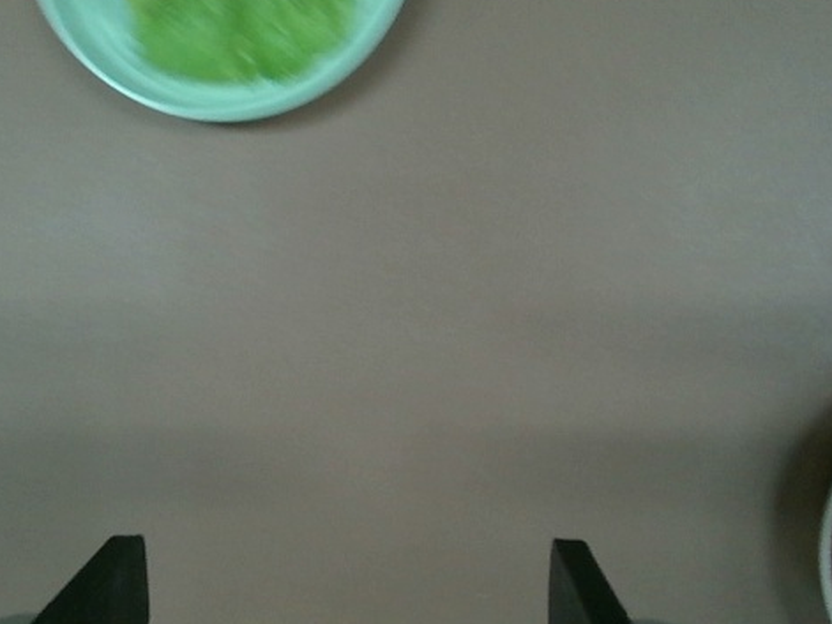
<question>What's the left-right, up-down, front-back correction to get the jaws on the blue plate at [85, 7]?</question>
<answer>Left: 147mm, up: 206mm, forward: 204mm.</answer>
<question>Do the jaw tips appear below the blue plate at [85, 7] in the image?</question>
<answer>Yes.</answer>
